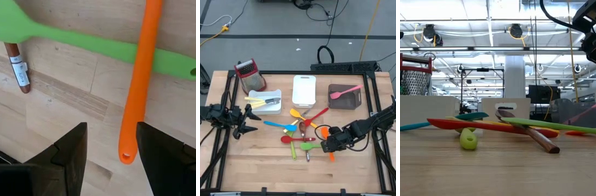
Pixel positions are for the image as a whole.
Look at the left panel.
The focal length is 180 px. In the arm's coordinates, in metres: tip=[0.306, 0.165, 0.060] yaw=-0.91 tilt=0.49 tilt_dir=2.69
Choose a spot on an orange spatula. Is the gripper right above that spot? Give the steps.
Orange spatula: at (138, 81)
Where the gripper would land: (127, 101)
Gap right in the image ≈ 0.006 m
Gap up in the image ≈ 0.017 m
Image right, in the arm's axes = (cos(yaw), sin(yaw)) = (cos(-0.91), sin(-0.91)) = (0.614, -0.790)
Image up, in the arm's axes = (-sin(yaw), cos(yaw)) = (0.790, 0.614)
Move = gap right * image right + gap up * image up = 0.006 * (0.614, -0.790) + 0.017 * (0.790, 0.614) = (0.017, 0.006) m
New position = tip + move = (0.306, 0.165) + (0.017, 0.006) = (0.323, 0.171) m
Length of the move = sqrt(0.017^2 + 0.006^2) = 0.018 m
Lined up (within 0.02 m)? 0.018 < 0.02, so yes
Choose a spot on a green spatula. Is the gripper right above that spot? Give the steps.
Green spatula: at (55, 32)
Where the gripper would land: (127, 101)
Gap right in the image ≈ -0.066 m
Gap up in the image ≈ 0.044 m
Image right, in the arm's axes = (cos(yaw), sin(yaw)) = (cos(-0.91), sin(-0.91)) = (0.614, -0.790)
Image up, in the arm's axes = (-sin(yaw), cos(yaw)) = (0.790, 0.614)
Move = gap right * image right + gap up * image up = -0.066 * (0.614, -0.790) + 0.044 * (0.790, 0.614) = (-0.006, 0.079) m
New position = tip + move = (0.306, 0.165) + (-0.006, 0.079) = (0.300, 0.244) m
Length of the move = sqrt((-0.006)^2 + 0.079^2) = 0.079 m
Lined up (within 0.02 m)? 0.079 >= 0.02, so no
